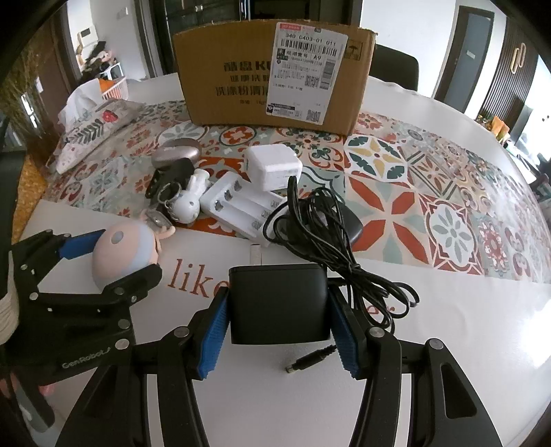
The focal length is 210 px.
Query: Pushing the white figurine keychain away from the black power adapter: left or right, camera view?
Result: Left
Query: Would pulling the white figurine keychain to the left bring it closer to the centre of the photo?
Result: No
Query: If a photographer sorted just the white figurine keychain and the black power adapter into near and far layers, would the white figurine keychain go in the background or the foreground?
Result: The background
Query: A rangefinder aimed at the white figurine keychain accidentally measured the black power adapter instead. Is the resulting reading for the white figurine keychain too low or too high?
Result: Too low
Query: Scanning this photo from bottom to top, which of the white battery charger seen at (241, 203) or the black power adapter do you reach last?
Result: The white battery charger
